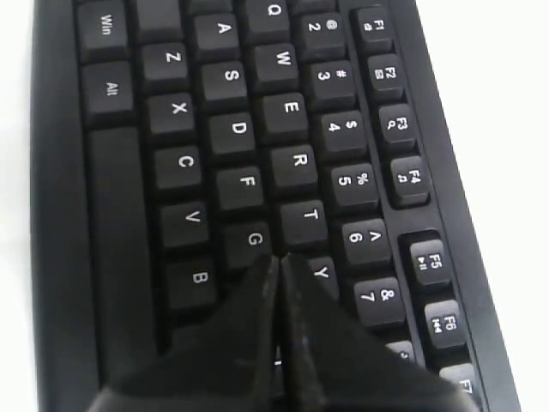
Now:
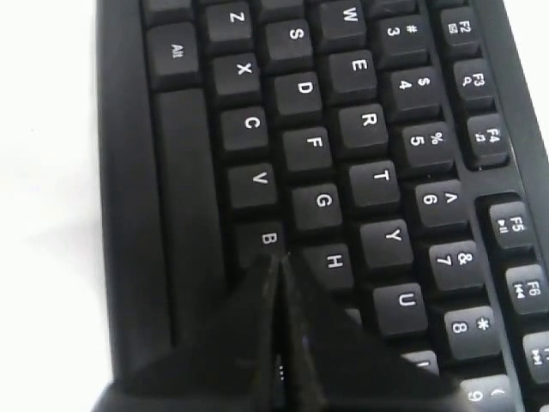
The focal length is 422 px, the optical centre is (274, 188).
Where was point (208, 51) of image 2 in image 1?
[144, 90]
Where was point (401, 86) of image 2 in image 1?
[330, 128]
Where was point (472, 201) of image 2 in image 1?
[395, 238]
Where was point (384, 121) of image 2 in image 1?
[314, 161]
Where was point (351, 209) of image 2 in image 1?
[281, 247]
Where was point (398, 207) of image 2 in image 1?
[326, 245]
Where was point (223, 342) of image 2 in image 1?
on the gripper
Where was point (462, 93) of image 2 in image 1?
[387, 136]
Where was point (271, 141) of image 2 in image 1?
[204, 179]
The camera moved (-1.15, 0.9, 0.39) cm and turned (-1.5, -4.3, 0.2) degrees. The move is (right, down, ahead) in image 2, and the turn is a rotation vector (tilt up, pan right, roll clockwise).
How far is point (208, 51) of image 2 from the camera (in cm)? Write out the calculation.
In image 1: (144, 90)
Lens distortion: small
With the camera's turn undone = (144, 90) rotated by (1.5, 4.3, -0.2) degrees = (177, 81)
Shift in x = 177 - 208 = -31 px
Pixels from centre = 177 - 274 = -97 px
Depth = (focal length × move right - pixels from centre × move ahead) / shift = (422 × (-1.15) - (-97) × 0.39) / (-31) = (-485.3 - (-37.83)) / (-31) = -447.47 / (-31) = 14.4 cm
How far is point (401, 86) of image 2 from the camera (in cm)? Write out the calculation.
In image 1: (330, 128)
Lens distortion: small
With the camera's turn undone = (330, 128) rotated by (1.5, 4.3, -0.2) degrees = (363, 116)
Shift in x = 363 - 401 = -38 px
Pixels from centre = 363 - 274 = 89 px
Depth = (focal length × move right - pixels from centre × move ahead) / shift = (422 × (-1.15) - 89 × 0.39) / (-38) = (-485.3 - 34.71) / (-38) = -520.01 / (-38) = 13.7 cm
